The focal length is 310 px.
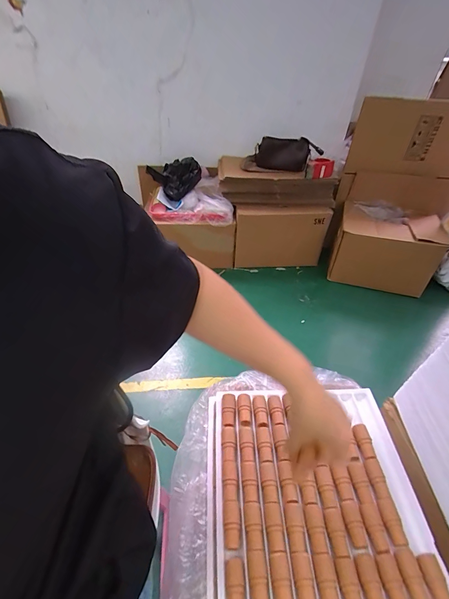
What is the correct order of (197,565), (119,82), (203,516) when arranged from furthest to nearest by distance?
(119,82), (203,516), (197,565)

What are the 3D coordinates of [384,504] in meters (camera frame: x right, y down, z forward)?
(0.247, 0.315, 0.469)

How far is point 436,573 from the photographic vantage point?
0.412 m

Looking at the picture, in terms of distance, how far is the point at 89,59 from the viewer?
130.3 centimetres

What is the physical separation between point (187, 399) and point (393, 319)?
3.470ft

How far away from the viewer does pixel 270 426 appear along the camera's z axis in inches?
21.56

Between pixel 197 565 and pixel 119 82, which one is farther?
pixel 119 82

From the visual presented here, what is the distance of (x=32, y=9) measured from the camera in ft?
3.843

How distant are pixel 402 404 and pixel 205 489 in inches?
17.34

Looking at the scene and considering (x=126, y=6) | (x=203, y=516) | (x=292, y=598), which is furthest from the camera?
(x=126, y=6)

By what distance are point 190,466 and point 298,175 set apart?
1368 millimetres

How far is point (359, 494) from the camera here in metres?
0.480

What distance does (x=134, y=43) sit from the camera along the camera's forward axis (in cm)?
124.1

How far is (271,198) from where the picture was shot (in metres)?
1.522

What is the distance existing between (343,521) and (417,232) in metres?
1.536

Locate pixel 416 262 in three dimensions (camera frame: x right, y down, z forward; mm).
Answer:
(896, -171, 1423)

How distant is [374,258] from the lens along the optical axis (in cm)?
149.7

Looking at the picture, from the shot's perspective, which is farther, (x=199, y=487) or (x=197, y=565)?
(x=199, y=487)

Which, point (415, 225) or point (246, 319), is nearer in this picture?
point (246, 319)

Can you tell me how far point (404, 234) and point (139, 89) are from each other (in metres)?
1.372

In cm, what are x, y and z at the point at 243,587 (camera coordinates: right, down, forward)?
(2.4, 37.6, 39.8)

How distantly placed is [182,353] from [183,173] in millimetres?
871

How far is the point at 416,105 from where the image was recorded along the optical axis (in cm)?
126.6
